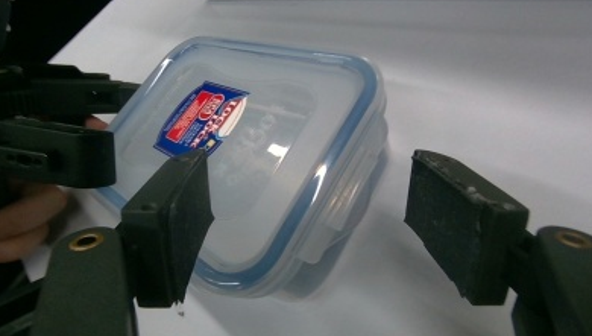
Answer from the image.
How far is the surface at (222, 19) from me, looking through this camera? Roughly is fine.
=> 28 cm.
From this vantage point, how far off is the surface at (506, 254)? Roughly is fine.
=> 7 cm.
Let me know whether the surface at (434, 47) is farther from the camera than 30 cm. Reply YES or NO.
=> NO.
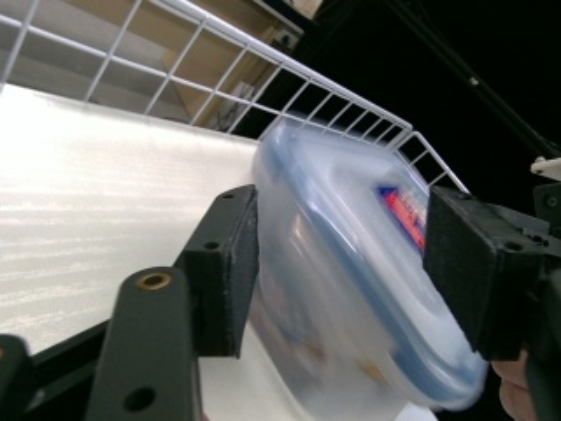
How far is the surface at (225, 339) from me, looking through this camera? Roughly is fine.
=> 8 cm.
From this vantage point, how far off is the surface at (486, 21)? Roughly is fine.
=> 103 cm.
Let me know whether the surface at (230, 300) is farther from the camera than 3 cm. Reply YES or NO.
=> YES.
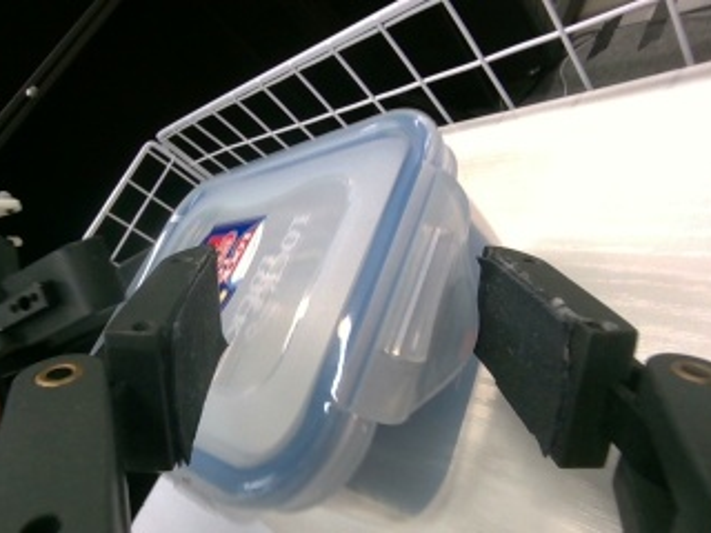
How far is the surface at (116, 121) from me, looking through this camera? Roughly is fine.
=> 99 cm.
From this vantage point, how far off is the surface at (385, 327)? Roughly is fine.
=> 10 cm.
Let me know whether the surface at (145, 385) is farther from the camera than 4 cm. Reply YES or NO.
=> YES.
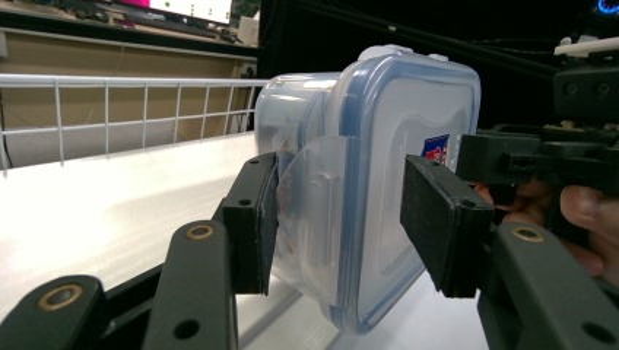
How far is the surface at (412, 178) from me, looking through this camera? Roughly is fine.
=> 10 cm.
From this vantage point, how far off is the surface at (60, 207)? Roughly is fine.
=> 17 cm.
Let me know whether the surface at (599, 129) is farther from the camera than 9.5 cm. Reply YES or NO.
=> YES.
